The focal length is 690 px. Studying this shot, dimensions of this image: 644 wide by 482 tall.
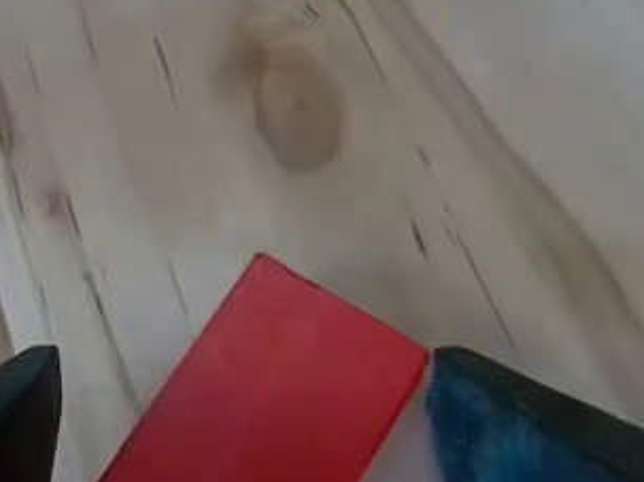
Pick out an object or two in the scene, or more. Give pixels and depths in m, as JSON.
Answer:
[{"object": "red block", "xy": [236, 457], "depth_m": 0.096}]

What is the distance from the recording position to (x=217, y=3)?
0.470 ft

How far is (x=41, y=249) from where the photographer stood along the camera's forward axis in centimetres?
12.2

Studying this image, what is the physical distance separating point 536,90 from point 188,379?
0.083 m

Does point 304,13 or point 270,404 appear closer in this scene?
point 270,404

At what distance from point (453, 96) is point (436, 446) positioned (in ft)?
0.210

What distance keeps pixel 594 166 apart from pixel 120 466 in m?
0.094

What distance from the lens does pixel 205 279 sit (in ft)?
0.394

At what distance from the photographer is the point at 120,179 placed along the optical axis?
12.7 centimetres

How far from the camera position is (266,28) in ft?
0.462

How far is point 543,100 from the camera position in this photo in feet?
0.442

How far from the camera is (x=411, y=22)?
0.141m

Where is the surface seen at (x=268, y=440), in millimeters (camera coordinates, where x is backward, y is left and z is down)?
(-97, 8, 28)

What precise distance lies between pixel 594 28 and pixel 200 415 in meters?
0.102

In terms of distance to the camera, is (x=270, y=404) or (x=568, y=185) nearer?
(x=270, y=404)

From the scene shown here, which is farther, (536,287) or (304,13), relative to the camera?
(304,13)

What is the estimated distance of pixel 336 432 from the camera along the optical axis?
98 mm

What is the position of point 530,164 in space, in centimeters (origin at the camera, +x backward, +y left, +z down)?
(-13.0, -3.5, -1.3)
